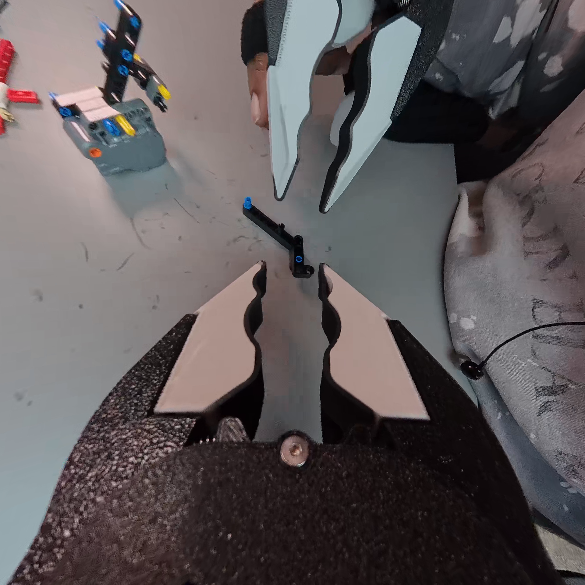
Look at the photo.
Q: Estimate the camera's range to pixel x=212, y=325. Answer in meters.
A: Around 0.090m.
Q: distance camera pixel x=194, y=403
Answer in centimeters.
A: Around 6.4cm.
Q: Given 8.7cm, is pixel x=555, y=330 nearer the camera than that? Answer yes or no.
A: No.
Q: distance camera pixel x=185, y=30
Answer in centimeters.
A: Around 24.2cm.
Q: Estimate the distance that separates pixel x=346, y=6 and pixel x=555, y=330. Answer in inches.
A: Around 9.2in.
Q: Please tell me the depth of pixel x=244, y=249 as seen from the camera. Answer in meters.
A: Around 0.188m.
